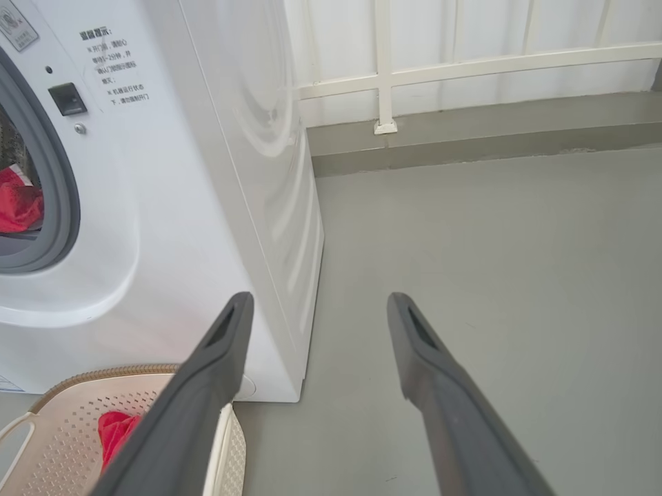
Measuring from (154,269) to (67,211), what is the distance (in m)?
0.102

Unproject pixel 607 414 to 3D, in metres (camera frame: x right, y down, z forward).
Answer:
(0.363, 0.219, 0.453)

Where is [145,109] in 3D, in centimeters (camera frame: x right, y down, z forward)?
(-13.1, -9.9, 23.0)

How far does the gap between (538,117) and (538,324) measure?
73.8 centimetres

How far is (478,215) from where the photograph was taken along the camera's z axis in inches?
32.27

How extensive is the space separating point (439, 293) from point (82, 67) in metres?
0.613

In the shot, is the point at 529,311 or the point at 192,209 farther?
the point at 529,311

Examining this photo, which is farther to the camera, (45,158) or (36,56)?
(45,158)

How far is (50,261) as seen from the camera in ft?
1.211

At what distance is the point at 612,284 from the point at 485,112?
2.292 ft

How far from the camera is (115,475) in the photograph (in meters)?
0.051

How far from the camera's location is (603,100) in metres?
1.044

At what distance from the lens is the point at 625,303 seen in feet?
1.900

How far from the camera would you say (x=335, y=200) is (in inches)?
37.63

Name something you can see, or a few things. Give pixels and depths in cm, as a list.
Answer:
- white railing [490,63]: 97.7 cm

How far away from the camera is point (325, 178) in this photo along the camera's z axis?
106.7cm

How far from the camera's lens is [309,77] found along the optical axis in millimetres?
1039

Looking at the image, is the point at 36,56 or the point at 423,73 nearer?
the point at 36,56
